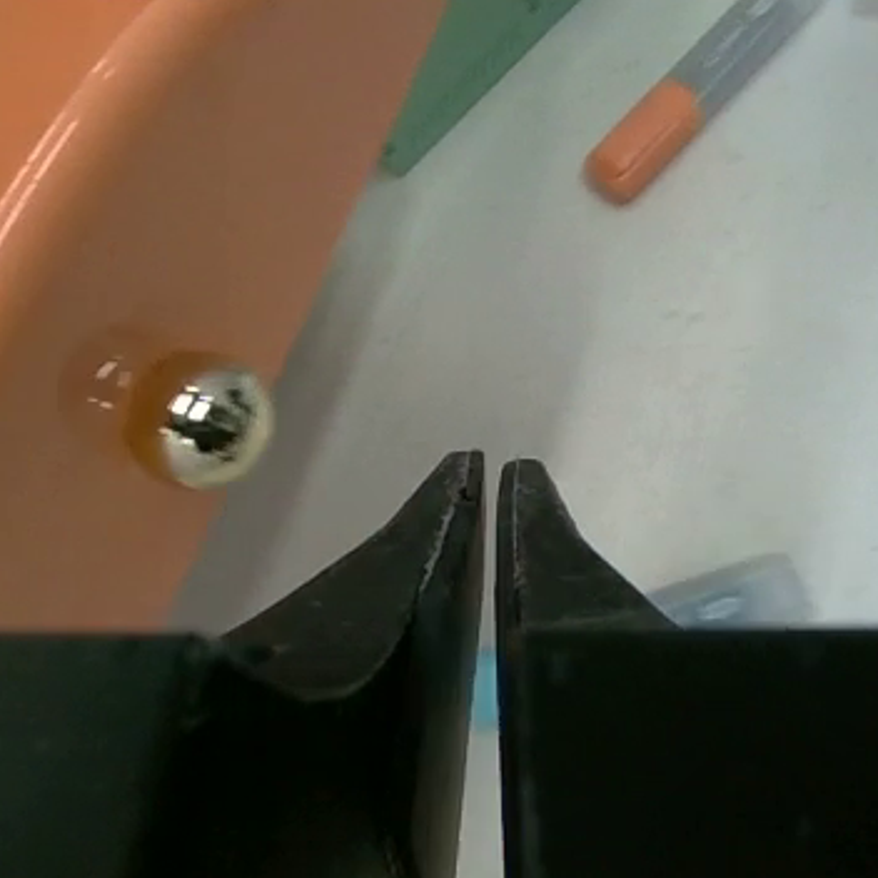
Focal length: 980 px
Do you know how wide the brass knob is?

Approximately 2.2 centimetres.

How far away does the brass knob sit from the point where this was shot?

Approximately 15.2 centimetres.

